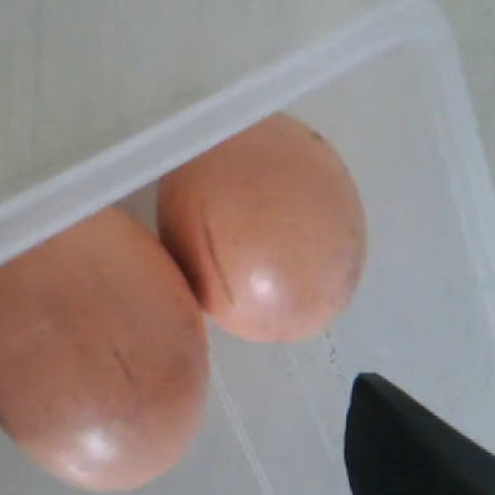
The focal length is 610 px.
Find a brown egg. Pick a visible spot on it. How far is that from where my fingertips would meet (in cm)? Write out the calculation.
Where the fingertips would meet: at (169, 412), depth ≈ 12.0 cm
Brown egg: at (88, 339), depth ≈ 10.0 cm
Forward = object depth − fingertip depth = 10.0 − 12.0 = -2.0 cm
Right of the fingertips ≈ -1.3 cm
Down from the fingertips ≈ -1.7 cm
Total distance = √(forward² + right² + down²) = √((-2.0)² + (-1.3)² + (-1.7)²) = 2.9 cm
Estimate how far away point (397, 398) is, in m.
0.107
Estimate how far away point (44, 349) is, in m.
0.099
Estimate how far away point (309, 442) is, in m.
0.182
